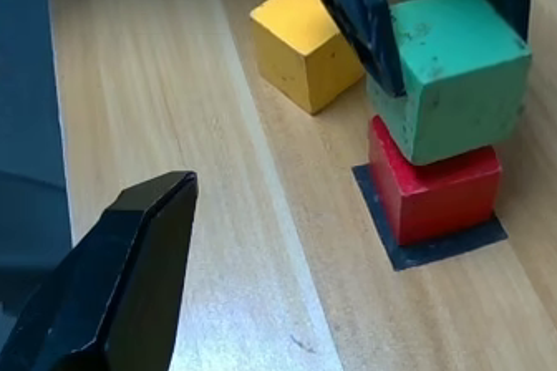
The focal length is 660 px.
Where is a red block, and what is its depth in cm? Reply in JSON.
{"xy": [433, 191], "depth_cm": 23.8}
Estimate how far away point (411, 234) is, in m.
0.258
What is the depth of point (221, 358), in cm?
23.8
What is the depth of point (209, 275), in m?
0.258
